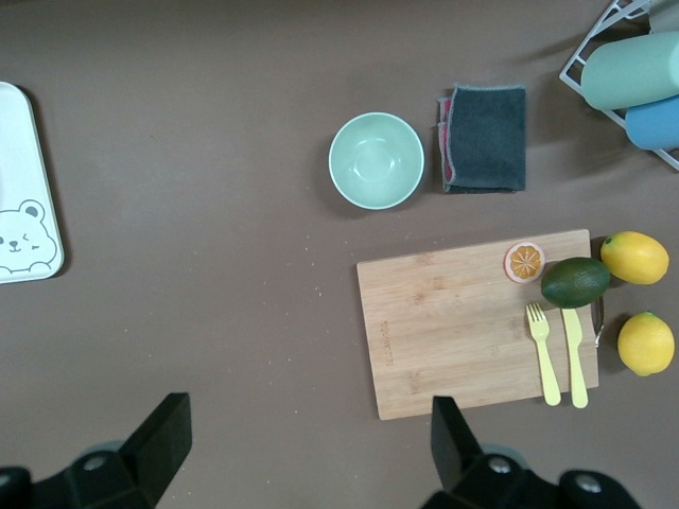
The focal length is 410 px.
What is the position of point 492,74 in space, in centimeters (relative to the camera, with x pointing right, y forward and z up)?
(20.4, 55.4, 24.7)

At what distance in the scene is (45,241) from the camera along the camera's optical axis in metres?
0.57

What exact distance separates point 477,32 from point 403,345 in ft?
1.45

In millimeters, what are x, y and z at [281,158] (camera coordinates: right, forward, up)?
(-83, 565, 135)

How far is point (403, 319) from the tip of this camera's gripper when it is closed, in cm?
43.4

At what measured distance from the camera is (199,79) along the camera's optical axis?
1.804 ft

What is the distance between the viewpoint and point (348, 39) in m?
0.55

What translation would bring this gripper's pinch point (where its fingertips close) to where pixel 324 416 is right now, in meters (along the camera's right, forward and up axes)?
(-0.016, 0.454, -0.182)

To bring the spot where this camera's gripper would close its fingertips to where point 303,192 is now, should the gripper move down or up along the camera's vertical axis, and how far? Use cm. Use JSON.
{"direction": "up", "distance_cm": 14.8}

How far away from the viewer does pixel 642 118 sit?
49.3 centimetres

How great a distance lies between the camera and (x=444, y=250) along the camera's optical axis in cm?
57.4

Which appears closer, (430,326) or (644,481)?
(430,326)

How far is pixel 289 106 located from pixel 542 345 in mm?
491

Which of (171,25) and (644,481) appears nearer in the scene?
(171,25)

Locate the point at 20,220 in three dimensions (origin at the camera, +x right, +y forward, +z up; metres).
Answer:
(-0.448, 0.566, 0.050)

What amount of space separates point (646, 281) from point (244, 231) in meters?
0.55

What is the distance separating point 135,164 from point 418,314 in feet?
1.47

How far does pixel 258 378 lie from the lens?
60.8 cm

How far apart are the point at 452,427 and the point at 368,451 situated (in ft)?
1.84

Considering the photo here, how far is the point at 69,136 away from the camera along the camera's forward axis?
0.56 meters

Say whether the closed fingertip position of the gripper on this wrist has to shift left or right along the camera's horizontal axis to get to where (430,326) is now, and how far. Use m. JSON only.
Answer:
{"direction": "right", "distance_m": 0.137}

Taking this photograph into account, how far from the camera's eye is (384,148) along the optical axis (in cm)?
54.4

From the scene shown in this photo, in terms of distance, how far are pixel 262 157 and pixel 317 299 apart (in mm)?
214

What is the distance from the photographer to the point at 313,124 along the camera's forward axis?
22.04 inches

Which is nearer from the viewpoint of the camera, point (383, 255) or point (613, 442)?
point (383, 255)
